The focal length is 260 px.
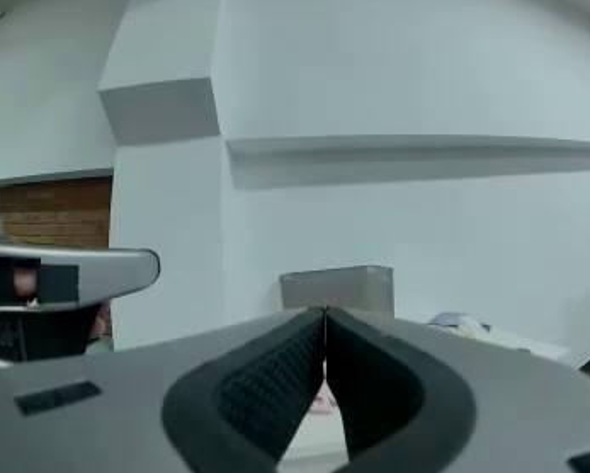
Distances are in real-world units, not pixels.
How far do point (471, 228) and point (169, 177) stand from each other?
48.76 inches

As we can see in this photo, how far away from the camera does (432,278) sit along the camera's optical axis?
98.7cm

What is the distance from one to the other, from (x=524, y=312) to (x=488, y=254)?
38.0 centimetres

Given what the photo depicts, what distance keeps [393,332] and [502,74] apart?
1.55 metres

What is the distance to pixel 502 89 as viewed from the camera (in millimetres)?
887

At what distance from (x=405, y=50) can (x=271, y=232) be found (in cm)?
99.7

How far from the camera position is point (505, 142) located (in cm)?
94.6

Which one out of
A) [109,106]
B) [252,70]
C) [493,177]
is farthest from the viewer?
[493,177]

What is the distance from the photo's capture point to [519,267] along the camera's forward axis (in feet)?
3.27

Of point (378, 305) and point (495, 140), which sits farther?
point (495, 140)

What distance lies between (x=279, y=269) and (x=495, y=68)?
1.44 meters

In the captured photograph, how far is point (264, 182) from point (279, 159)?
11.7 centimetres

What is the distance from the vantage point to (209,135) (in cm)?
81.6

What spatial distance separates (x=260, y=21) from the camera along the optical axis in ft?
2.89

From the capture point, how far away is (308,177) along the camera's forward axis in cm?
100.7

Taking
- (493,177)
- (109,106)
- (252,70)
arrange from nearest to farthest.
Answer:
(109,106) < (252,70) < (493,177)

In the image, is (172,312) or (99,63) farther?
(99,63)

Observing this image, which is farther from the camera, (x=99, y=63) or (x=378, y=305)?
(x=99, y=63)

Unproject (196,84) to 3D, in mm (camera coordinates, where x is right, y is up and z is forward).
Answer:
(-318, 455, 688)

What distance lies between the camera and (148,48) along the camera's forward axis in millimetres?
679

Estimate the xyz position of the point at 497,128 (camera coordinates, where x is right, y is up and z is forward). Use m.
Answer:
(0.903, 0.452, 0.871)

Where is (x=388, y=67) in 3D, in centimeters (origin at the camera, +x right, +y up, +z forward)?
(38.5, 70.0, 87.7)

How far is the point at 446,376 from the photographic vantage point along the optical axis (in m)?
0.06
